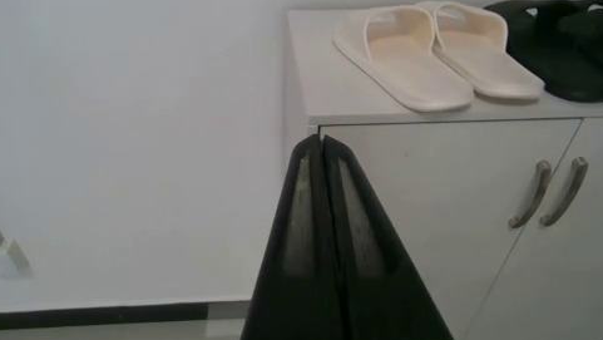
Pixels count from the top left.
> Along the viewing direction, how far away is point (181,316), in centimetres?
81 cm
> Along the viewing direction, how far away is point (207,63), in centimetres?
51 cm
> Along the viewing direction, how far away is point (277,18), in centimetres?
49 cm
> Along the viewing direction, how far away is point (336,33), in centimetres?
38 cm
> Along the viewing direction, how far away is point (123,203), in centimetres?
63 cm
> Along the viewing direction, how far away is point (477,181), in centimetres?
35 cm
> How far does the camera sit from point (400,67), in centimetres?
32 cm
